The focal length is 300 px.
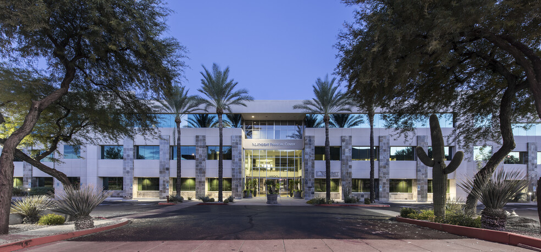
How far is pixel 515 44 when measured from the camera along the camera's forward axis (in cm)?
980

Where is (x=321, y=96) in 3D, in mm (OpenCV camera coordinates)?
(5092, -2918, 29781)

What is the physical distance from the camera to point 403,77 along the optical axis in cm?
999

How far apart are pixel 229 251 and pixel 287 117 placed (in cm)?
2885

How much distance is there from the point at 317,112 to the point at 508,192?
21675 millimetres

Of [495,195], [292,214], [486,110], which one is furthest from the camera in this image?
[292,214]

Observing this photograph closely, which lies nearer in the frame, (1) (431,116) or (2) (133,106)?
(1) (431,116)

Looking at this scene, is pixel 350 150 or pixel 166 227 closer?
pixel 166 227

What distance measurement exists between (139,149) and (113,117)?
1908 centimetres

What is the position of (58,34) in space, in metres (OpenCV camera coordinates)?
(-9.20, -3.96, 12.91)

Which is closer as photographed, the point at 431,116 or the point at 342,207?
the point at 431,116

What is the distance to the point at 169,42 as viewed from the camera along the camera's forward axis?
1450cm

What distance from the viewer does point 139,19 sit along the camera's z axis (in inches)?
459

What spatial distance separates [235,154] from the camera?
111 ft

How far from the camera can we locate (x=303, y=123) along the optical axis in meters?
36.7

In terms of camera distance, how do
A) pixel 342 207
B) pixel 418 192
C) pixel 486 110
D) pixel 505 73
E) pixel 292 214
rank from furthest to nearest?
pixel 418 192 > pixel 342 207 > pixel 292 214 > pixel 486 110 > pixel 505 73

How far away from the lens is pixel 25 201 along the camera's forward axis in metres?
13.8

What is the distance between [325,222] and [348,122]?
21.6 meters

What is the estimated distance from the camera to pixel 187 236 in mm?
10375

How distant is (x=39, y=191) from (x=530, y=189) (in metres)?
55.8

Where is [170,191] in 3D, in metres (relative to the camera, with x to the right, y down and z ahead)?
(-11.48, 7.59, 34.22)

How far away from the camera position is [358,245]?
839 cm

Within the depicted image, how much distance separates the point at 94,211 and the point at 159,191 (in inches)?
522
